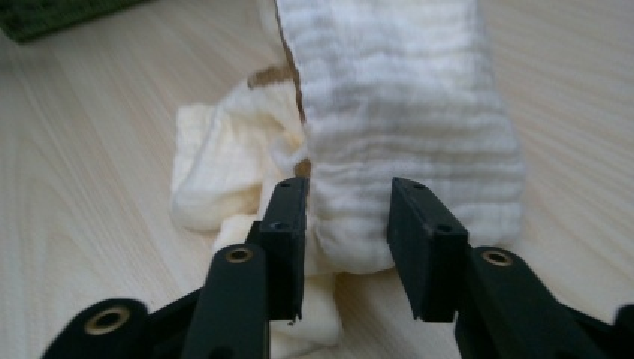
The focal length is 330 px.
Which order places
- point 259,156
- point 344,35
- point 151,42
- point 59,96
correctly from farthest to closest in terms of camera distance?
point 151,42 → point 59,96 → point 259,156 → point 344,35

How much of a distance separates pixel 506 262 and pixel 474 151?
0.04m

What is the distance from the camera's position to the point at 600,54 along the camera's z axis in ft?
0.68

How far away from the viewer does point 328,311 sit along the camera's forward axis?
0.10 meters

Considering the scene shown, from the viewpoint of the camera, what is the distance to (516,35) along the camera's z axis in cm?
22.4

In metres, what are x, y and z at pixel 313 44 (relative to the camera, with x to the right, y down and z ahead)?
(-0.001, -0.035, 0.085)

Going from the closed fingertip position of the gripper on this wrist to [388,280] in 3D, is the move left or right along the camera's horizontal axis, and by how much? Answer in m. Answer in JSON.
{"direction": "right", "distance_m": 0.021}

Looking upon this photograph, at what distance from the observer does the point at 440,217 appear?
7.2cm

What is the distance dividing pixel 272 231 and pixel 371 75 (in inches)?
1.87

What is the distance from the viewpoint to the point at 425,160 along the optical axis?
9.6 centimetres

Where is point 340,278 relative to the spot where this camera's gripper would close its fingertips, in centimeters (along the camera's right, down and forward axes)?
(0.1, 3.5, 2.3)

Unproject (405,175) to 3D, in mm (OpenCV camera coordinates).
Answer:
(26, -1, 96)

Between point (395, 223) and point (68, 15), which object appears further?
point (68, 15)

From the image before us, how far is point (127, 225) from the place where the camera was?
156 mm

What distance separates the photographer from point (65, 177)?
0.18 m

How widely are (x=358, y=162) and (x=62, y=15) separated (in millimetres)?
302

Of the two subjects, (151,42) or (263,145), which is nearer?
(263,145)

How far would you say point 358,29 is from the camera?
0.09 m

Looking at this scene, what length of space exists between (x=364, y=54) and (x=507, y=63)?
169mm

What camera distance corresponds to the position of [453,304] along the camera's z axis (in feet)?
0.23

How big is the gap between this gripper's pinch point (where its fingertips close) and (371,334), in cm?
5.5

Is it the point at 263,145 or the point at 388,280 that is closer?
the point at 388,280

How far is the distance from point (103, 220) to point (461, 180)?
16.2 centimetres

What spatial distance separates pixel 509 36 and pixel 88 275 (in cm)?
28.6

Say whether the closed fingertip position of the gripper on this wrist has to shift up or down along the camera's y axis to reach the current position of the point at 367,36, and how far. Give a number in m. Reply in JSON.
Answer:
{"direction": "up", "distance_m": 0.045}

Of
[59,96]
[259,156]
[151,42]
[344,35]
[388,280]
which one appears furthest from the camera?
[151,42]

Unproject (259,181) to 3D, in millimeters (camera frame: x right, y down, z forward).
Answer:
(-26, 1, 150)
